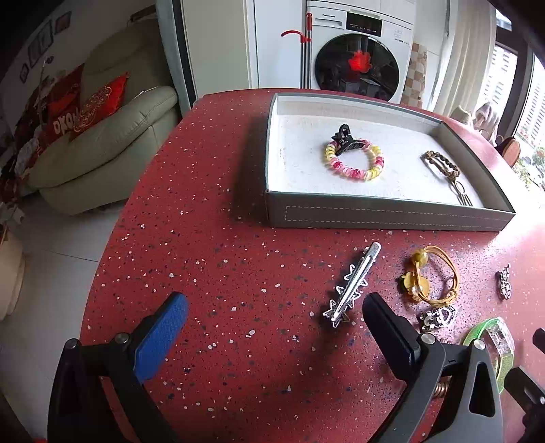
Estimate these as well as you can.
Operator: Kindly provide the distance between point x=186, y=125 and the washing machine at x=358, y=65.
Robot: About 108.6 cm.
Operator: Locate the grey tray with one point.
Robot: x=385, y=218
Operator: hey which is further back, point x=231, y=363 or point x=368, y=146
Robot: Point x=368, y=146.
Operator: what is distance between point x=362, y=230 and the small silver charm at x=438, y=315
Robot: About 8.9 cm.
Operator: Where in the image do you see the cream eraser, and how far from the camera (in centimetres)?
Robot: I don't see the cream eraser anywhere in the frame.
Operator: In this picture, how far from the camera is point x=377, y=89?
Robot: About 90.5 cm.
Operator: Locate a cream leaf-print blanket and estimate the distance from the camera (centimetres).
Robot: I can't see the cream leaf-print blanket here.
